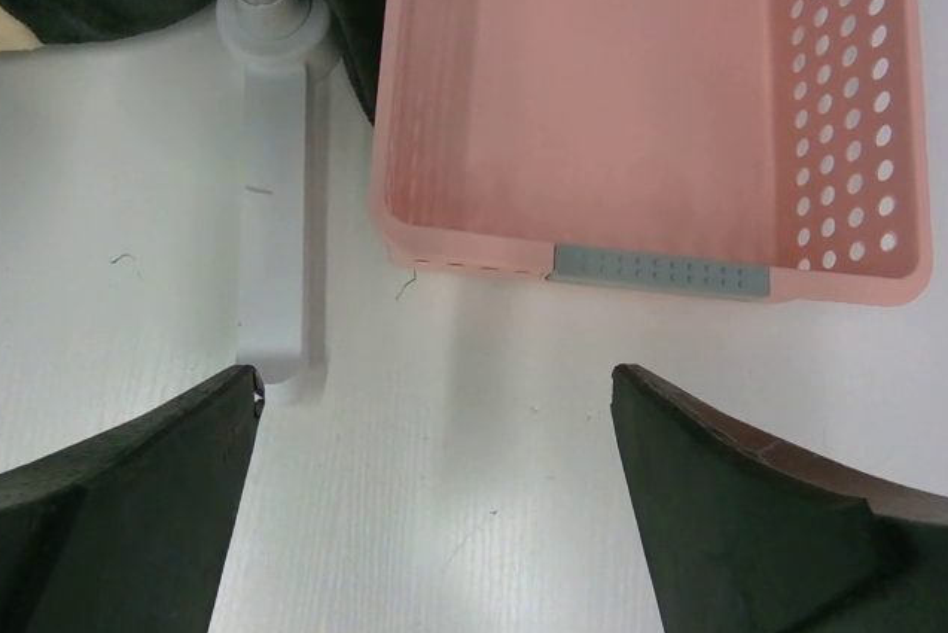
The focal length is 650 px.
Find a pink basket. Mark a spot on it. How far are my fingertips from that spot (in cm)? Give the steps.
Where the fingertips would meet: at (432, 377), depth ≈ 15.0 cm
Pink basket: at (649, 112), depth ≈ 32.6 cm
Forward = object depth − fingertip depth = 32.6 − 15.0 = 17.6 cm
Right of the fingertips ≈ 10.9 cm
Down from the fingertips ≈ -11.4 cm
Total distance = √(forward² + right² + down²) = √(17.6² + 10.9² + (-11.4)²) = 23.6 cm
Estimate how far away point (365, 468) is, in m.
0.292
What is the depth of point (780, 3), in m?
0.333
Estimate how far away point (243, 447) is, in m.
0.139
